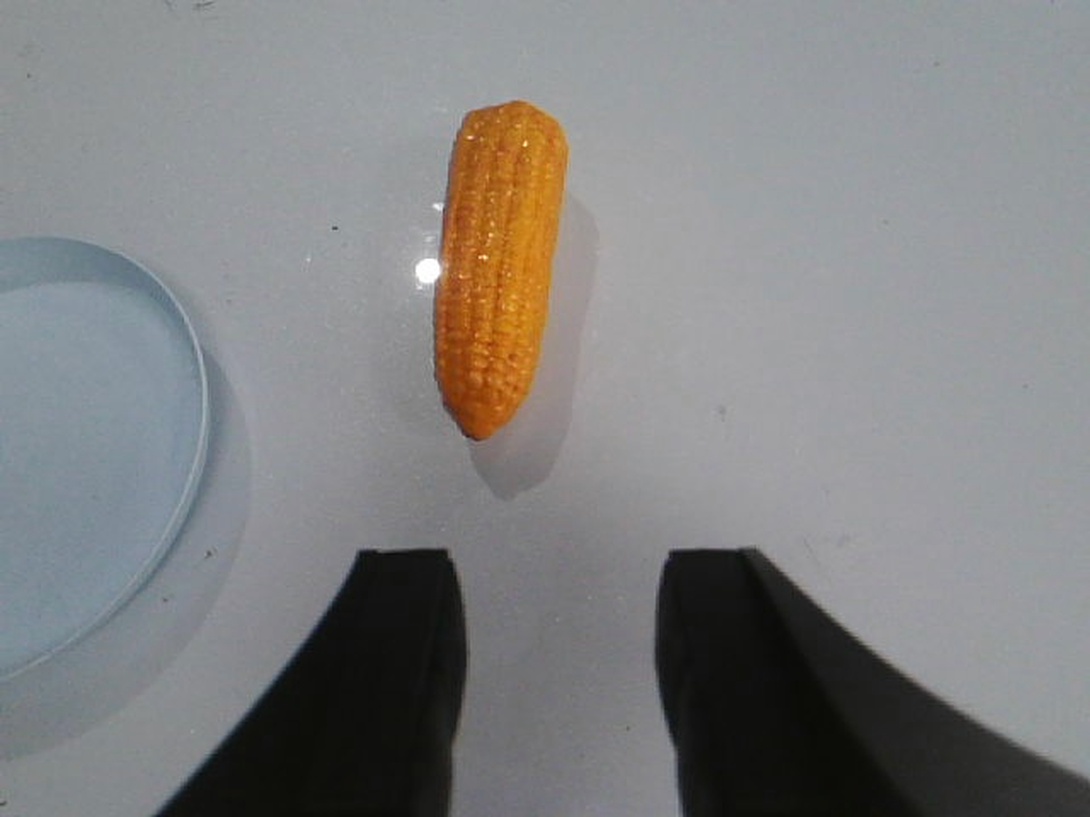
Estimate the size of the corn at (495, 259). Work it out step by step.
Real span ~ 13.5 cm
Edge pixels: (472, 438), (516, 100)
Span in the image = sqrt((516 - 472)**2 + (438 - 100)**2) = 341 px
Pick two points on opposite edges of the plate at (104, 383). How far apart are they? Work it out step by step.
Real span ~ 15.7 cm
Edge pixels: (103, 249), (103, 622)
Span in the image = 622 - 249 = 373 px
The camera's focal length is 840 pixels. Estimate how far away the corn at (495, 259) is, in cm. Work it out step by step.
Depth = focal length * real span / span in the image = 840 * 13.5 / 341 = 33.3 cm
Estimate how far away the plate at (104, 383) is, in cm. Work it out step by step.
Depth = focal length * real span / span in the image = 840 * 15.7 / 373 = 35.4 cm
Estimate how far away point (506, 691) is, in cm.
28.9
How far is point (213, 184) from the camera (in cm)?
38.4
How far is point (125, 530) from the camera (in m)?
0.324
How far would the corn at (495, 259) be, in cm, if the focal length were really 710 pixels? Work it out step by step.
Depth = focal length * real span / span in the image = 710 * 13.5 / 341 = 28.1 cm
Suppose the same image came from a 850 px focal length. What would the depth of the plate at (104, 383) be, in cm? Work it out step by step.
Depth = focal length * real span / span in the image = 850 * 15.7 / 373 = 35.8 cm
